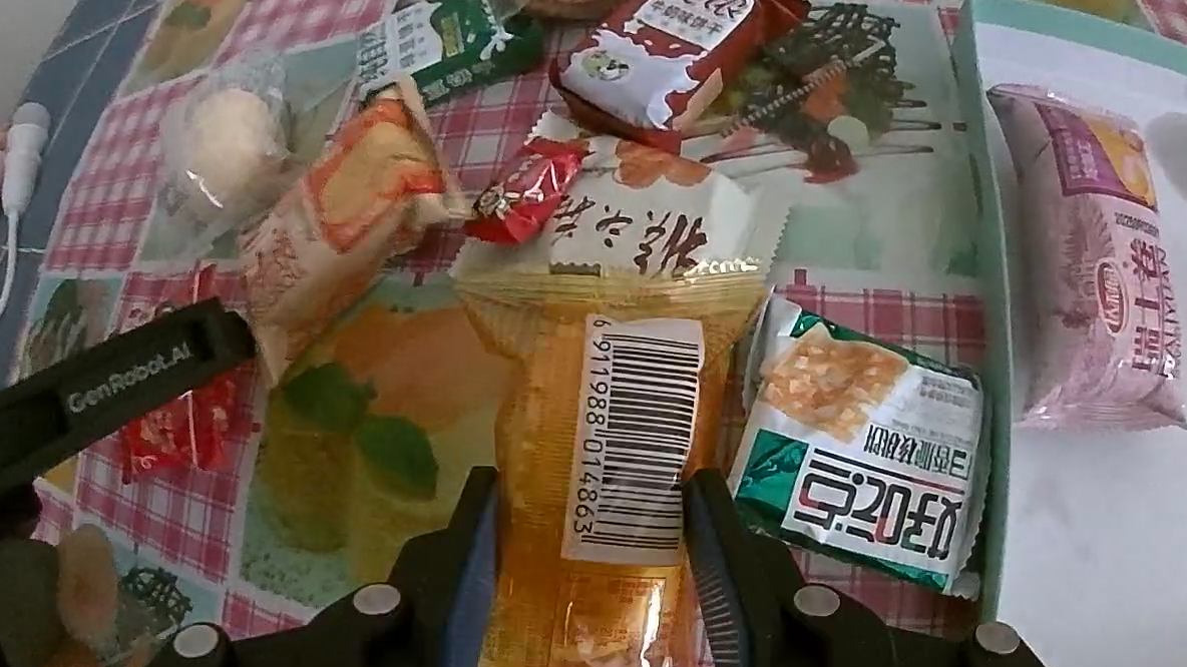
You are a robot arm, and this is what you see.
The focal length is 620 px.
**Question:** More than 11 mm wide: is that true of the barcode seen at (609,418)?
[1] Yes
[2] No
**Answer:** [1] Yes

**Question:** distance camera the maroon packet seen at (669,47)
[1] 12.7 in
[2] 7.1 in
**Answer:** [2] 7.1 in

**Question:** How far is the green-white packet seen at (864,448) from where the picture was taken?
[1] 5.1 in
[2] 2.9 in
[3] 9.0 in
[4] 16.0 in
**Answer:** [1] 5.1 in

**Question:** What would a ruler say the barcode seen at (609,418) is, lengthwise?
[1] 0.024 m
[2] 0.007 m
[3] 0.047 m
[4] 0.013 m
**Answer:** [3] 0.047 m

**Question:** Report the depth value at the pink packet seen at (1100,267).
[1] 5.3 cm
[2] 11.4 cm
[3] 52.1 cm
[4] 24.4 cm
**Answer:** [2] 11.4 cm

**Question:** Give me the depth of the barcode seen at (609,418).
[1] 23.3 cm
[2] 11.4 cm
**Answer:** [2] 11.4 cm

